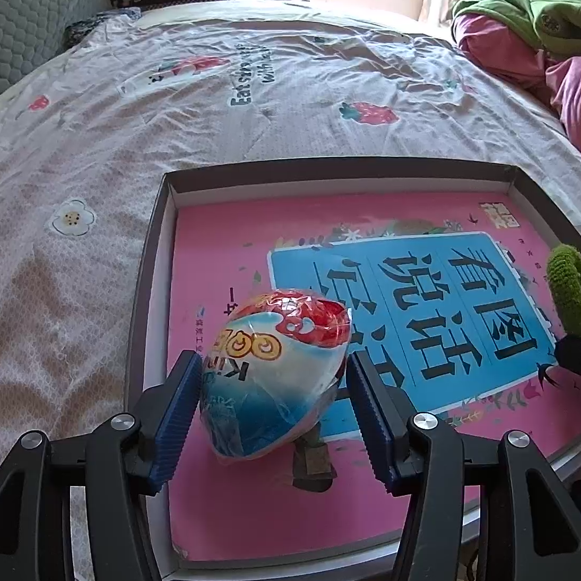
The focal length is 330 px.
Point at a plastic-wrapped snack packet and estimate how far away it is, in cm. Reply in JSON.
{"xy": [274, 376], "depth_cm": 9.9}
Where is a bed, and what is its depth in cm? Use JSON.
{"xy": [17, 185], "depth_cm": 22.3}
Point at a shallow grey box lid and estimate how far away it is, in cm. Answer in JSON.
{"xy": [147, 276], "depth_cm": 15.3}
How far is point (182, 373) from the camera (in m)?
0.098
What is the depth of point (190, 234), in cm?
20.4
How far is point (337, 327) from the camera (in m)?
0.112
